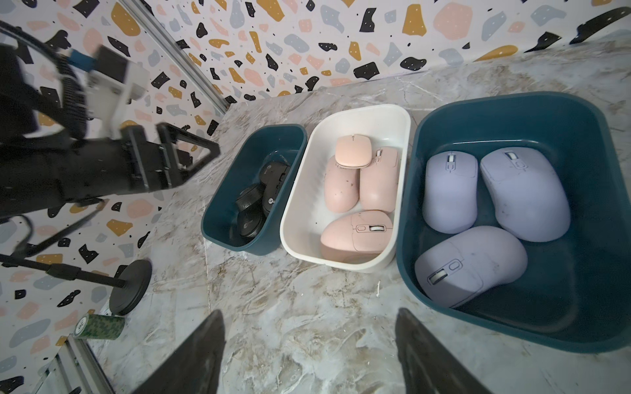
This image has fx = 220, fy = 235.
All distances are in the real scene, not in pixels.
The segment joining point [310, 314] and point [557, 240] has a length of 28.9 centimetres.
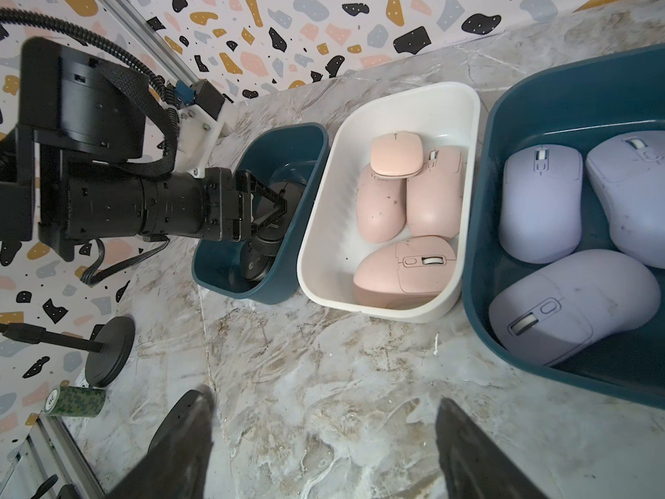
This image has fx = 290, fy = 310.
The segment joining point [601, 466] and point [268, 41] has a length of 68.7 centimetres.
